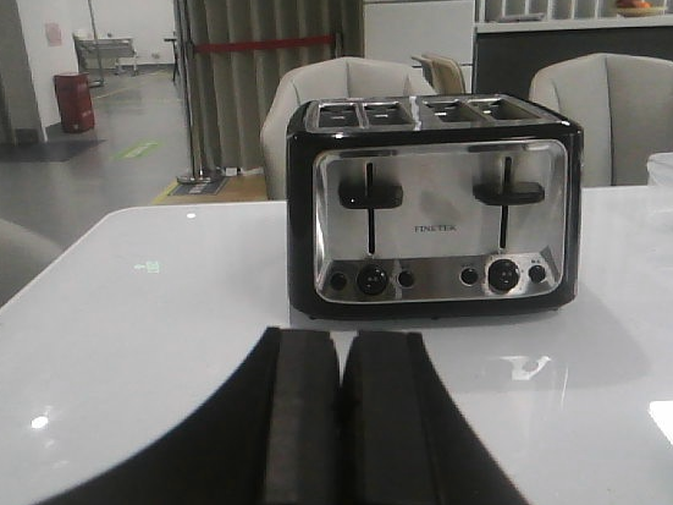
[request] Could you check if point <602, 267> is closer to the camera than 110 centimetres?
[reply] yep
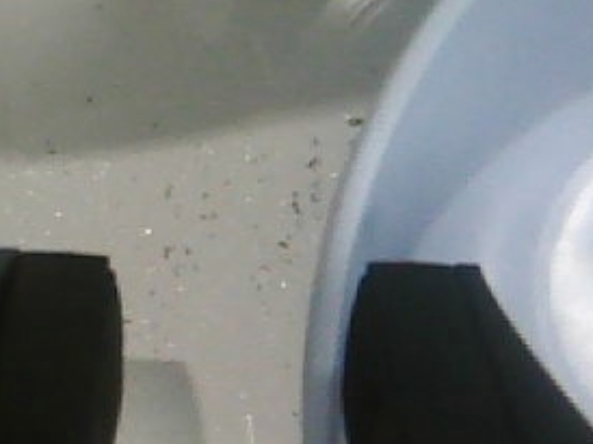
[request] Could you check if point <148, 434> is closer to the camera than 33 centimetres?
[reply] yep
